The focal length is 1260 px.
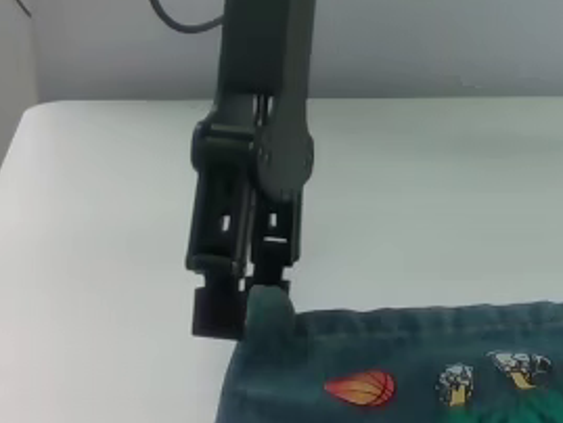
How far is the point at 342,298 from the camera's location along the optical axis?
0.56 m

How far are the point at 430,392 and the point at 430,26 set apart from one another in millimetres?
400

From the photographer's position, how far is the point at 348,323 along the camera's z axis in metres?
0.52

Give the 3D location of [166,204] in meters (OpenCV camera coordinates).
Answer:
(-0.059, -0.004, 0.669)

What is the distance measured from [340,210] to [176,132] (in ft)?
0.52

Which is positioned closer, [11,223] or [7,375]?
[7,375]

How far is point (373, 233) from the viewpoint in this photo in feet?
2.06

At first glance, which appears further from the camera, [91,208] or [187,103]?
[187,103]

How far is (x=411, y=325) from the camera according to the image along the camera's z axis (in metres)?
0.52

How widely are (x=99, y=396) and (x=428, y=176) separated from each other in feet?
0.90

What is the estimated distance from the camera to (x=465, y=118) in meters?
0.80

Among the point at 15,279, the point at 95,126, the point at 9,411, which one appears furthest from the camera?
the point at 95,126

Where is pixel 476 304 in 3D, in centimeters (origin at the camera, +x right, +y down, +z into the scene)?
(8.5, 4.1, 55.3)

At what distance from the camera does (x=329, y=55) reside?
32.87 inches

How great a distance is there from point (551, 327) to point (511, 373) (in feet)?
0.14

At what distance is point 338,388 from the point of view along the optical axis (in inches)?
18.94

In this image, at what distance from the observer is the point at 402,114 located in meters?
0.81

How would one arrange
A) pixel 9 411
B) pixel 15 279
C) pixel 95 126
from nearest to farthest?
pixel 9 411 < pixel 15 279 < pixel 95 126

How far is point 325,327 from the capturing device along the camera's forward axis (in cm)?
52.2

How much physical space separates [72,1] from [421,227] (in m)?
0.31

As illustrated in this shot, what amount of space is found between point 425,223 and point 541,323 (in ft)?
0.42

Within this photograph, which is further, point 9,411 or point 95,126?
point 95,126

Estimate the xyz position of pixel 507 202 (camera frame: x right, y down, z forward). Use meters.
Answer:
(0.120, -0.005, 0.665)
